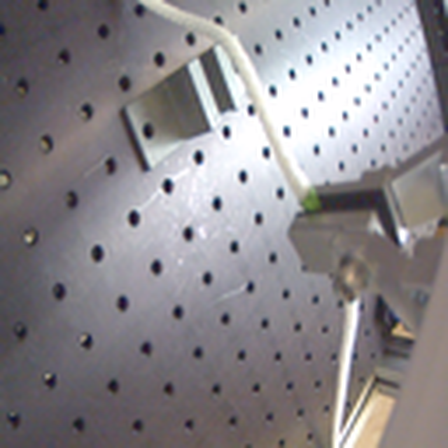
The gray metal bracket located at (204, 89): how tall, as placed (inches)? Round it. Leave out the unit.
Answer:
1
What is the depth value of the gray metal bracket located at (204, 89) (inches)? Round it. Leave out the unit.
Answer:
7
